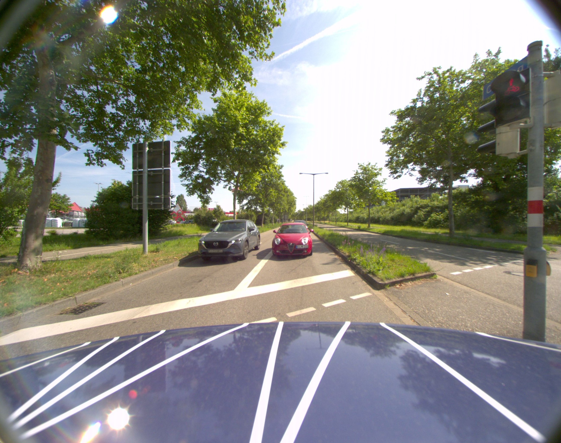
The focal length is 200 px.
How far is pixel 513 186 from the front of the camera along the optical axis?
20.8 m

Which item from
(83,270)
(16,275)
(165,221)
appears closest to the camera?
(16,275)

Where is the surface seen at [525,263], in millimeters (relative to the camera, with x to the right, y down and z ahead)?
(9956, 1635, 8031)

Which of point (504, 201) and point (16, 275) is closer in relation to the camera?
point (16, 275)

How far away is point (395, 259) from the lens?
6.91 m

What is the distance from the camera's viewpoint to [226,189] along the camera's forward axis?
2175 cm

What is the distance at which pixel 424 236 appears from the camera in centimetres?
1983

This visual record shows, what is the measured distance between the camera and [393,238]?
19.5 m

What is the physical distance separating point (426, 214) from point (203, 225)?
39785mm

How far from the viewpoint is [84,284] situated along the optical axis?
4949 mm

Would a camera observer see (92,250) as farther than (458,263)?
Yes

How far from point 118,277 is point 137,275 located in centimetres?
54

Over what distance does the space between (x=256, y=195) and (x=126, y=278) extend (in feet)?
83.0

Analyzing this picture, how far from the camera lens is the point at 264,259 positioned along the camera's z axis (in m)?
8.67

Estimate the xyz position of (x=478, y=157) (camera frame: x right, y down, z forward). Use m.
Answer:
(13.08, -4.38, 13.09)

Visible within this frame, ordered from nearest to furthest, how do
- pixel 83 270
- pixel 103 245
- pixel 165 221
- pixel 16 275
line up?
pixel 16 275
pixel 83 270
pixel 103 245
pixel 165 221

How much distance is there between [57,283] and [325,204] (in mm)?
75035

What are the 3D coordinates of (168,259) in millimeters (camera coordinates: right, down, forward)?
(-4554, 1452, 7952)

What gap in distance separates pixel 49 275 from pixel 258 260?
19.8ft

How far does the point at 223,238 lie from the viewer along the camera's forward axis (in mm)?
7735

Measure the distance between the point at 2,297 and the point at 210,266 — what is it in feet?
15.2

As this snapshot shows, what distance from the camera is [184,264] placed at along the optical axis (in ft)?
24.9

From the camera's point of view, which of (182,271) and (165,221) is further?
(165,221)
